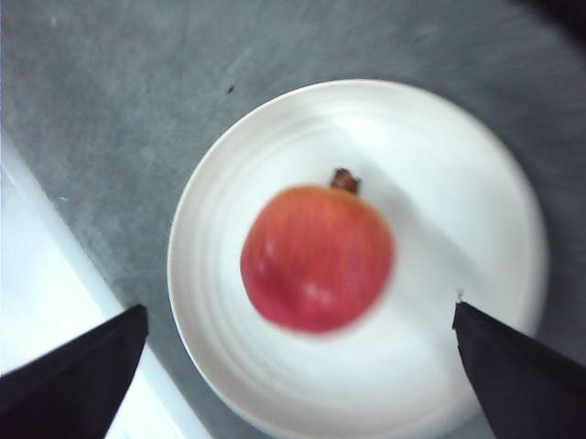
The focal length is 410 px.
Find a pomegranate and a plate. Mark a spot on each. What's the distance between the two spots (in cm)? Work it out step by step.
Pomegranate: pixel (316, 258), depth ~ 17.8 cm
Plate: pixel (383, 377), depth ~ 23.0 cm
Offset across the image ~ 8.1 cm
Depth offset = 23.0 - 17.8 = 5.2 cm
Straight-line distance = sqrt(offset across the image**2 + depth offset**2) = sqrt(8.1**2 + 5.2**2) = 9.6 cm
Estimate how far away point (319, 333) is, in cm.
18.7
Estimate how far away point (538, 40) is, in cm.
22.9
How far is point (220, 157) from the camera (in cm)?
25.0
